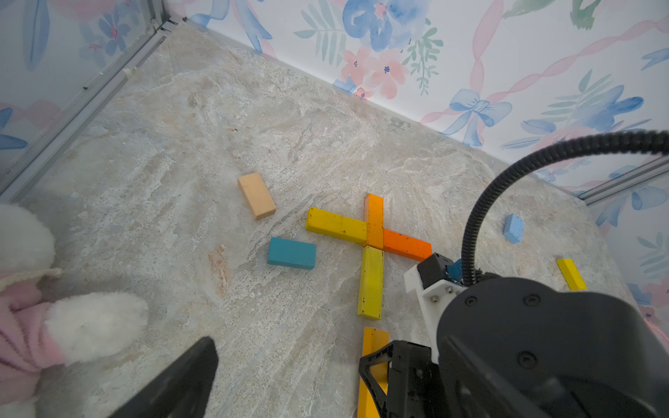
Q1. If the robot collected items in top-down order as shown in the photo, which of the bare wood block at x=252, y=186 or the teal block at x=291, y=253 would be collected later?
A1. the teal block

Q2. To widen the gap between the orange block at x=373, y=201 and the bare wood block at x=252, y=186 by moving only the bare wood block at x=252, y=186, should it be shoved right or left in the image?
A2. left

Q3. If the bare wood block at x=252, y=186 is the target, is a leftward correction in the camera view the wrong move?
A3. no

